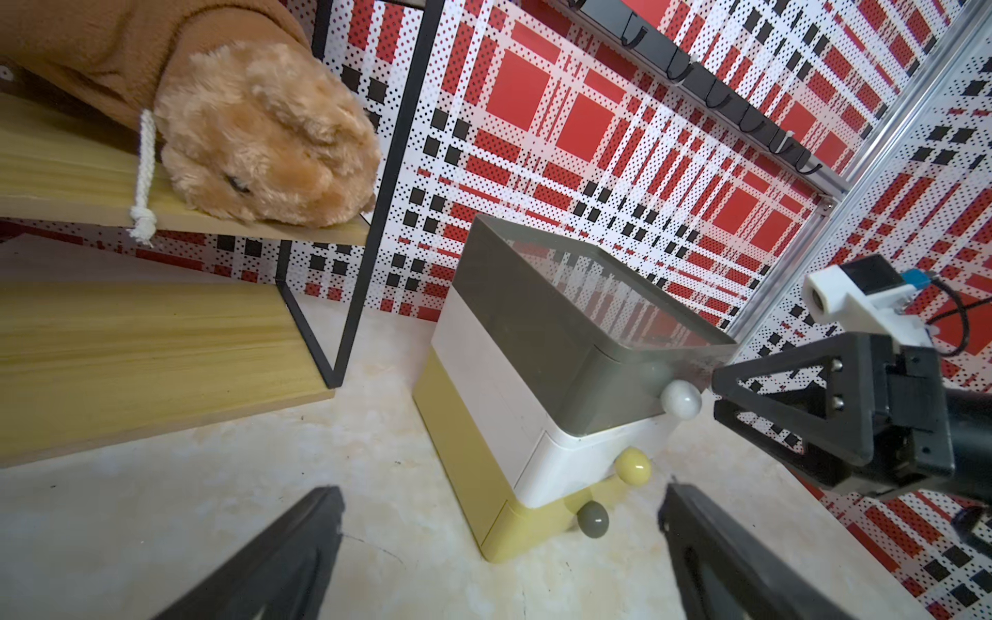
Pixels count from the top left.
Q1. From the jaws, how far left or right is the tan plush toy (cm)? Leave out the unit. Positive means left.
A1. +12.9

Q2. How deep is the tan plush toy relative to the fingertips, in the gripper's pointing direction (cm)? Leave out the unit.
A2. 14.8

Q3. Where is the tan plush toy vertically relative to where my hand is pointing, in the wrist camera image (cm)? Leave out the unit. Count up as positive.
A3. +7.2

